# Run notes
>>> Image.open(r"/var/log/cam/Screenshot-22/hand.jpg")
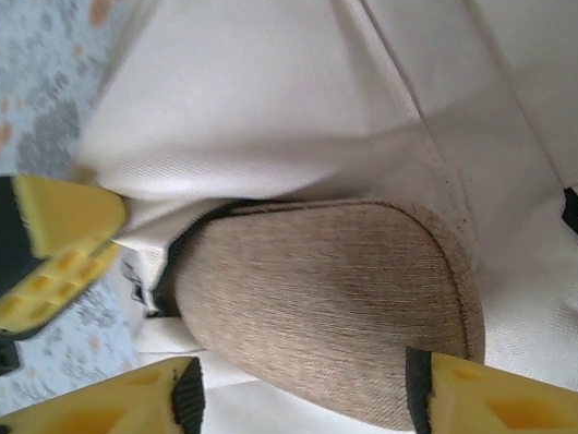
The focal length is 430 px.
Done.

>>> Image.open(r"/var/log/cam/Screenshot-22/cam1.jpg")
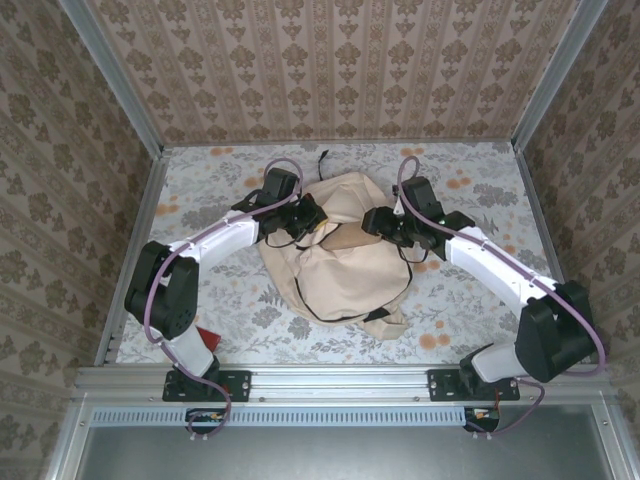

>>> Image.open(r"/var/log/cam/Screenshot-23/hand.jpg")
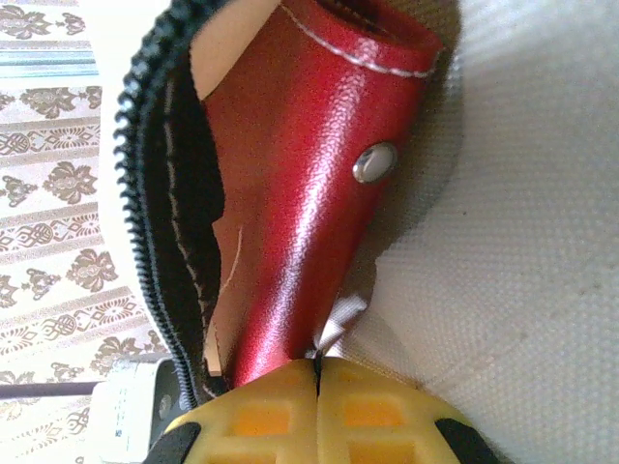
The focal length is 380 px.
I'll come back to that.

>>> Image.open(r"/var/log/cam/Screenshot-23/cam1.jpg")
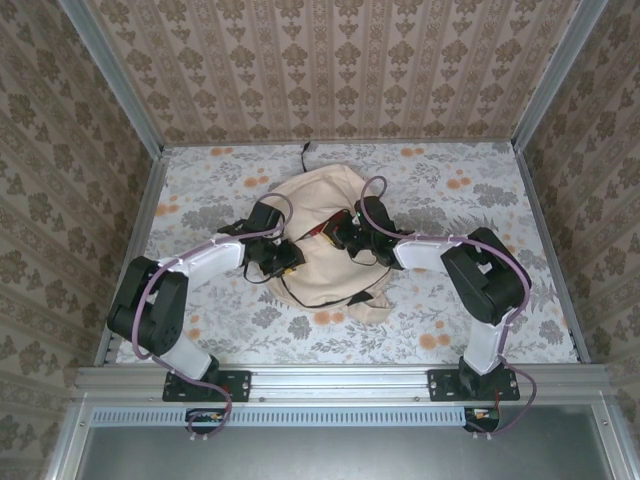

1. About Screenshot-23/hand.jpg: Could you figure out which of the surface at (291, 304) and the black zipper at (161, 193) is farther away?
surface at (291, 304)
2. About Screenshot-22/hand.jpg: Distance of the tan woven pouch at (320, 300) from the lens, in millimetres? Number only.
132
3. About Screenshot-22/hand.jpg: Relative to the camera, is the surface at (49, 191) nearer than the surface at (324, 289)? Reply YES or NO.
NO.
